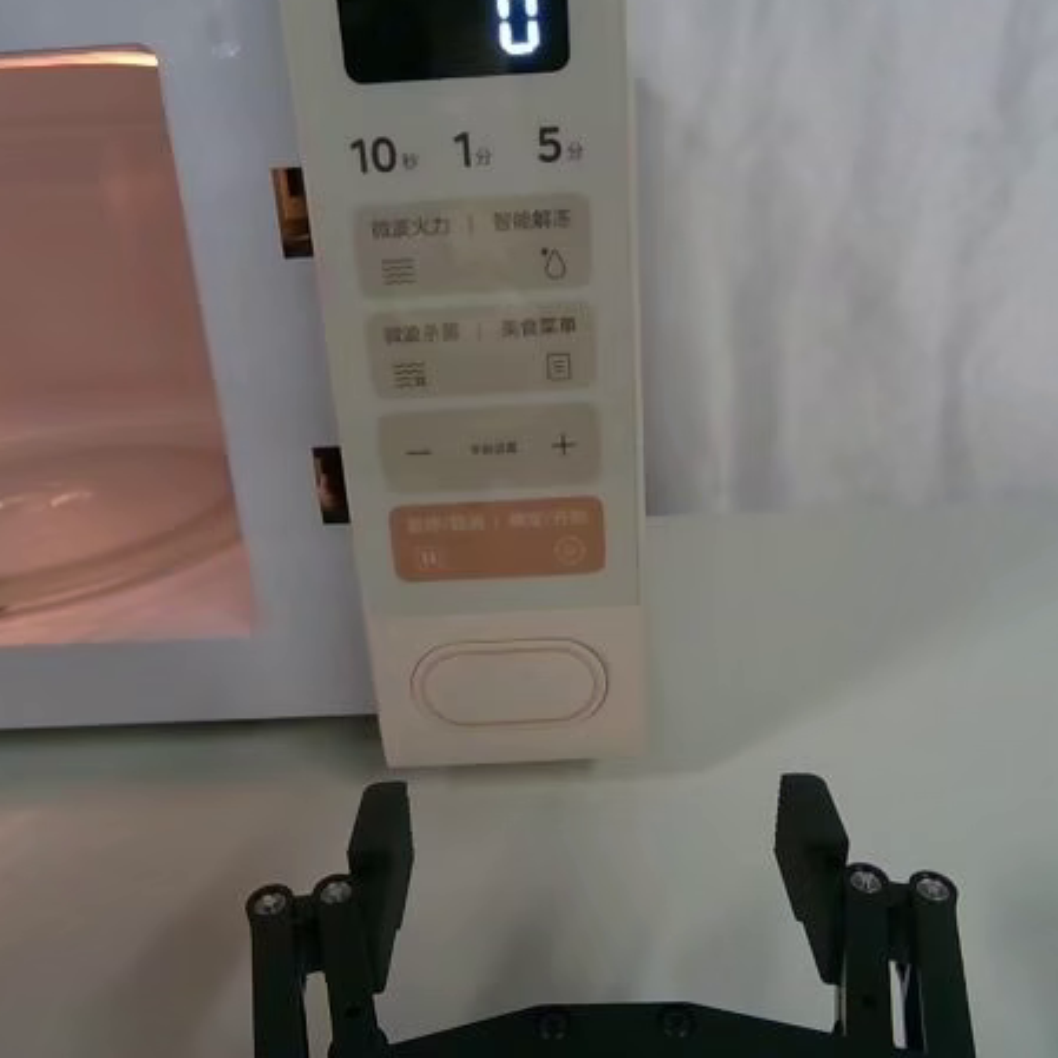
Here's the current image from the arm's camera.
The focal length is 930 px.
So how long's the orange key at pixel (500,545)? I need it in inches.

roughly 2.3 in

For my lab report, what is the width of the orange key at pixel (500,545)? I need it in inches.

roughly 0.9 in

How far does the camera sit from the orange key at pixel (500,545)? I need it in inches.

roughly 10.0 in

Between the button at pixel (507,682) and the display at pixel (451,22), what's closest to the camera?

the display

Need the button at pixel (507,682)'s length. I need it in inches.

roughly 2.2 in

